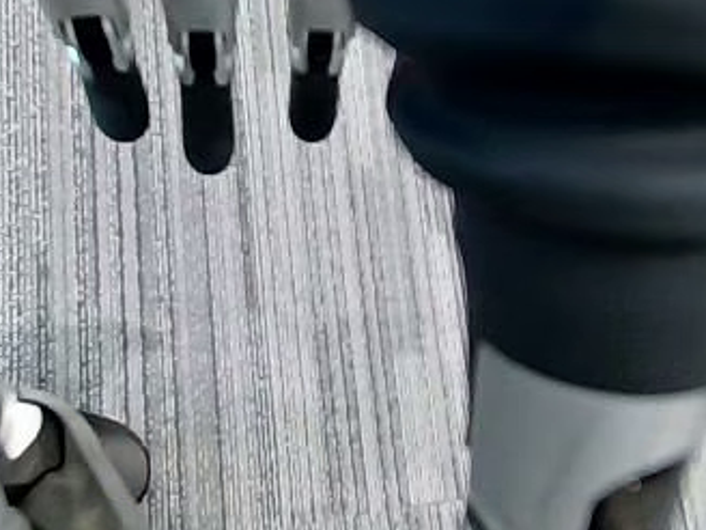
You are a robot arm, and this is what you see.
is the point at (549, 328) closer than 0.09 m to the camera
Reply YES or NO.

YES

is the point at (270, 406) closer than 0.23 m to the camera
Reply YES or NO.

NO

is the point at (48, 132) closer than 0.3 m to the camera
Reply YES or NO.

NO

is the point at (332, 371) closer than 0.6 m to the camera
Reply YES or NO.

YES

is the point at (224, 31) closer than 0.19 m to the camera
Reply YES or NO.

YES

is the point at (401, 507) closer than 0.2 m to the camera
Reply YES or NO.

NO

